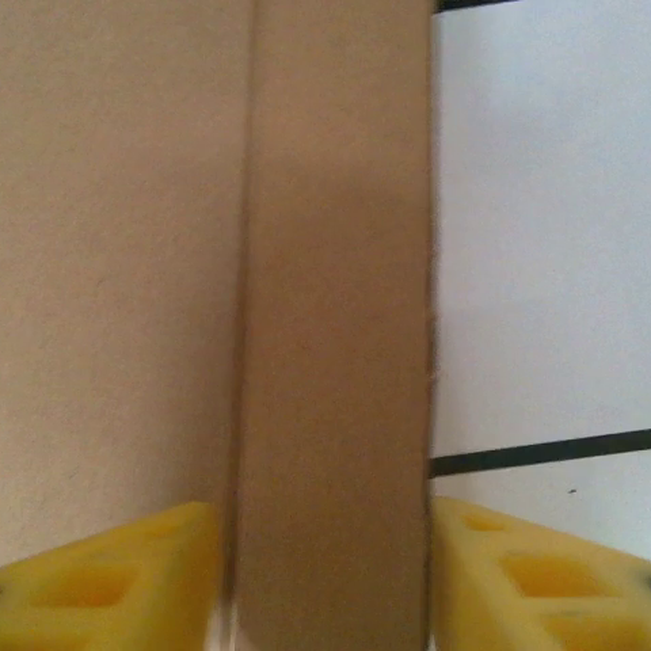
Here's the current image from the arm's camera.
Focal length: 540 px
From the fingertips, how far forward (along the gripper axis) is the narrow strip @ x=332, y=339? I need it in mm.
25 millimeters.

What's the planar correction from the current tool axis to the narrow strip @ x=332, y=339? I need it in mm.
Right by 3 millimeters, then up by 24 millimeters.

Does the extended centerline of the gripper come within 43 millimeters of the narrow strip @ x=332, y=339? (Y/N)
Y.

